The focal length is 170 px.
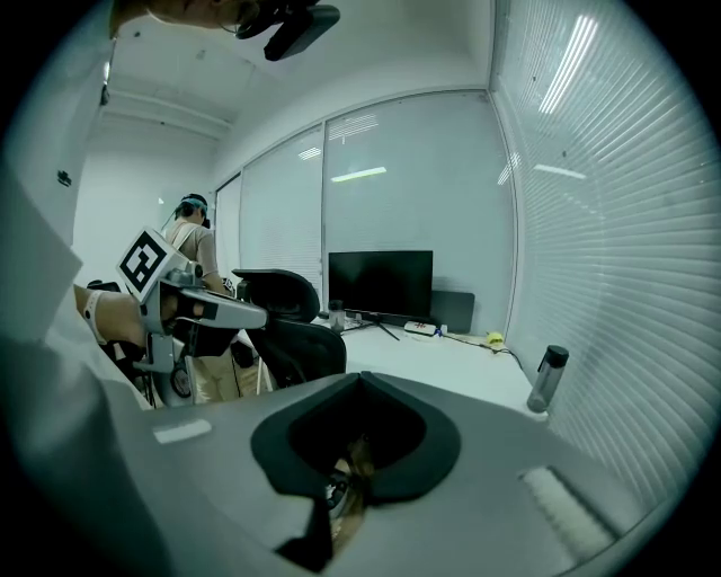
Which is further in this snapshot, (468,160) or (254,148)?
(254,148)

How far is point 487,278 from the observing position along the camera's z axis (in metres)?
0.803

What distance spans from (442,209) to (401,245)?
1.043 feet

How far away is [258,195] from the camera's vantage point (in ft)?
5.093

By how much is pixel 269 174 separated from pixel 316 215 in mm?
864

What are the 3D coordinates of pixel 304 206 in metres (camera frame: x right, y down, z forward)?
(-0.455, -0.667, 1.291)

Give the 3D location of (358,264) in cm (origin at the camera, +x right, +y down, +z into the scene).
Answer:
(-0.5, -13.3, 97.0)

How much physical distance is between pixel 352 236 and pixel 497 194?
3.043 feet

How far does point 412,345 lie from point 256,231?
1838 millimetres

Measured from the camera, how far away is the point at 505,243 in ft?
2.411

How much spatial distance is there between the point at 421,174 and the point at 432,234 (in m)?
0.385

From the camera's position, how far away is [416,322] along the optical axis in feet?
2.974

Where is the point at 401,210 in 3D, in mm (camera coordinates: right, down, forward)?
(256, -471, 965)

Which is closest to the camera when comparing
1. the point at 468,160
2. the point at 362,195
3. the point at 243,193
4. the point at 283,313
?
the point at 283,313

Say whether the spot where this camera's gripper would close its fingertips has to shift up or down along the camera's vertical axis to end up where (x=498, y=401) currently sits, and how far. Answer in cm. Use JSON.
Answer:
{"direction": "down", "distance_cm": 29.1}

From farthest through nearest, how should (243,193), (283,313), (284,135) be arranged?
1. (243,193)
2. (284,135)
3. (283,313)

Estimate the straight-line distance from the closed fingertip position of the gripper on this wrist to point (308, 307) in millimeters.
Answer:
360

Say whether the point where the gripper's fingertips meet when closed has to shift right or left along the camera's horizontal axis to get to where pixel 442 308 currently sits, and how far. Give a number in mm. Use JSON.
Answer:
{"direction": "right", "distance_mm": 471}

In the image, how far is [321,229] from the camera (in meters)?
1.239

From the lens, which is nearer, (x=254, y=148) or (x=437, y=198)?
(x=437, y=198)

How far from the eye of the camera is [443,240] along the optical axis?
88.6cm

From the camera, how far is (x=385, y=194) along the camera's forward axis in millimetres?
993

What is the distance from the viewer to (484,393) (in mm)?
409

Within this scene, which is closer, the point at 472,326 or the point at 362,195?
the point at 472,326

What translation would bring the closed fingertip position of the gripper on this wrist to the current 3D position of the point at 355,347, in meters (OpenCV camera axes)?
(-0.013, 0.231, 0.661)

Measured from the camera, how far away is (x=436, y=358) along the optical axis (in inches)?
25.33

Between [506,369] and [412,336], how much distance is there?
463 mm
